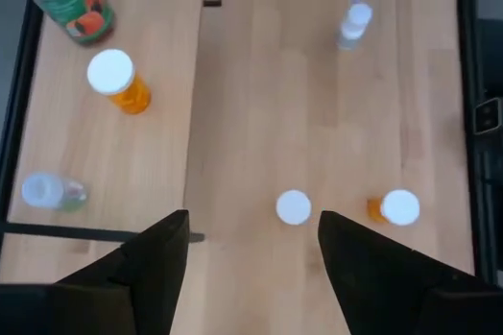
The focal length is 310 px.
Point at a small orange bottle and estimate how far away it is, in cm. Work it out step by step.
Position in the image: (116, 82)
Edge pixels: (99, 53), (136, 113)
Span in pixels = sqrt((136 - 99)**2 + (113 - 53)**2) = 70 px
Actual span ~ 7.2 cm
Distance from the camera = focal length * actual span / span in pixels = 310 * 7.2 / 70 = 31.9 cm
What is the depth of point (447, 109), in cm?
49.1
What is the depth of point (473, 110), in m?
0.475
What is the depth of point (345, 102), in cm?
50.4
